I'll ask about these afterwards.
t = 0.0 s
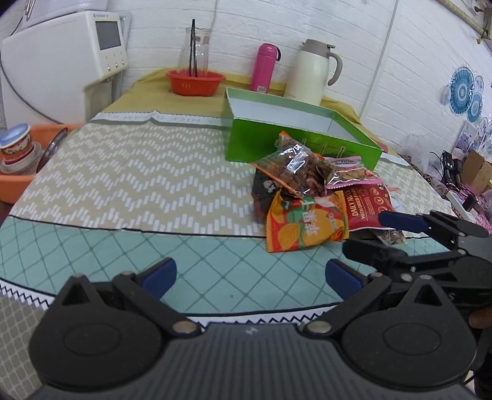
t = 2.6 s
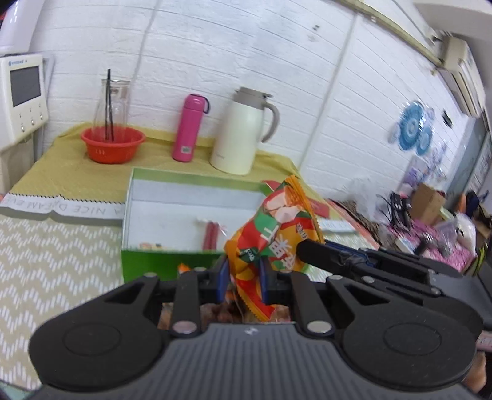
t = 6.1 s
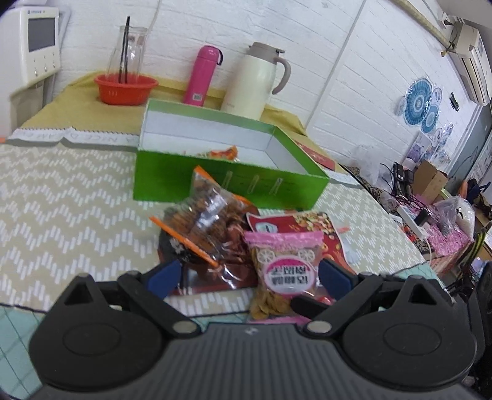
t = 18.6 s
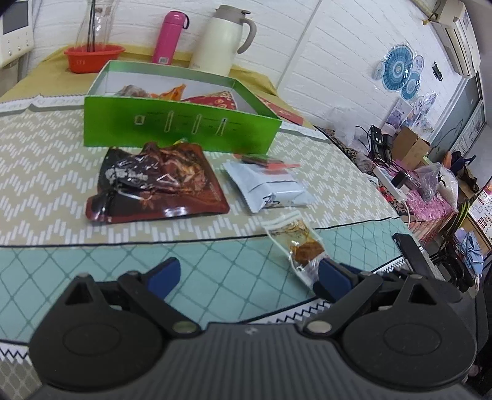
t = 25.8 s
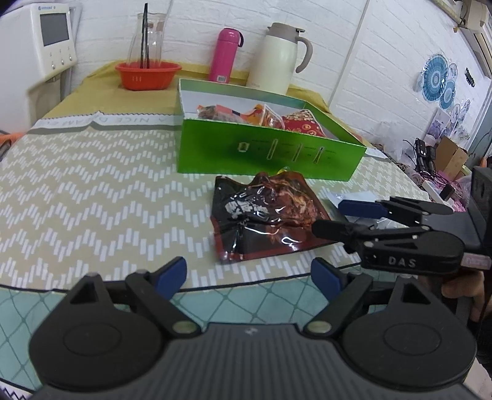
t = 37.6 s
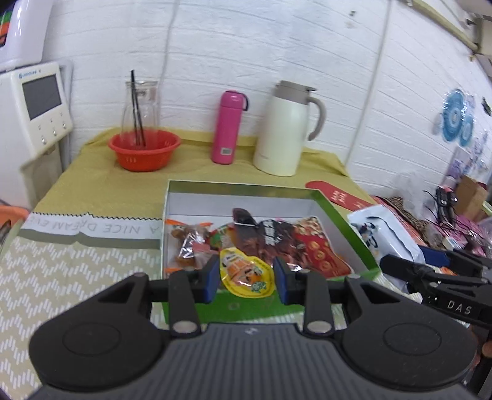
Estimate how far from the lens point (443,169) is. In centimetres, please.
approx. 99.7cm
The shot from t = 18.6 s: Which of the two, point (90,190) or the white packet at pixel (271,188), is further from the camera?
the white packet at pixel (271,188)
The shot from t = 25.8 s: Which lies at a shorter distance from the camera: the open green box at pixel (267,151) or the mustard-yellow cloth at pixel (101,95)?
the open green box
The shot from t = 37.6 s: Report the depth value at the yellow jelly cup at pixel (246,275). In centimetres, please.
approx. 14.9cm
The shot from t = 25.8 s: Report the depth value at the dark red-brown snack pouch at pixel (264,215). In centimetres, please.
approx. 21.1cm
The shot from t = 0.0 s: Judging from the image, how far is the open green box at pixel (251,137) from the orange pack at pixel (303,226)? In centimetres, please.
approx. 15.4cm
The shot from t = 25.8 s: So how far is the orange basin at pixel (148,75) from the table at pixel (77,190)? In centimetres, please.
approx. 39.1cm
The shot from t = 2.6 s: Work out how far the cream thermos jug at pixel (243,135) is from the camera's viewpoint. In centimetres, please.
approx. 63.8cm
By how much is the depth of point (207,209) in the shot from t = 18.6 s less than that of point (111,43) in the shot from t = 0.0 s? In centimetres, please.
23.1cm
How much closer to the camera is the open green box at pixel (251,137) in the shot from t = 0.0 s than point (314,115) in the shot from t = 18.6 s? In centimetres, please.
71.1cm
